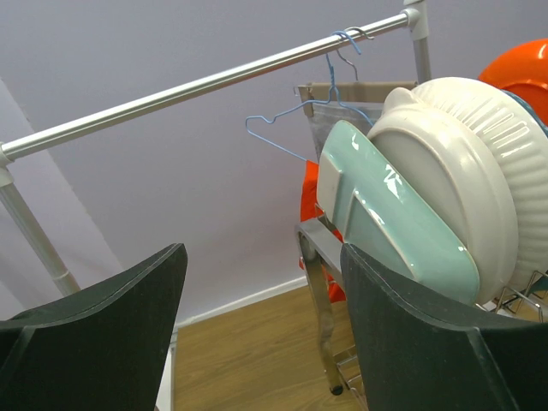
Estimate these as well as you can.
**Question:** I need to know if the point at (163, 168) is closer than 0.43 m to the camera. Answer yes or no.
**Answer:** no

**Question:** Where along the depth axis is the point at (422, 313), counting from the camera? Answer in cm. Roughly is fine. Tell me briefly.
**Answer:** The estimated depth of the point at (422, 313) from the camera is 7 cm.

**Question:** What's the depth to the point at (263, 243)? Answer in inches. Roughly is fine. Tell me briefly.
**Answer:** Along the camera's viewing axis, the point at (263, 243) is 33 in out.

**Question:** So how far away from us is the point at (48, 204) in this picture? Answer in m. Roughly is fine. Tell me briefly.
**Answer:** Seen from the camera, the point at (48, 204) lies at a depth of 0.58 m.

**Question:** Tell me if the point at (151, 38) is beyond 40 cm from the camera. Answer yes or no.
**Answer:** yes

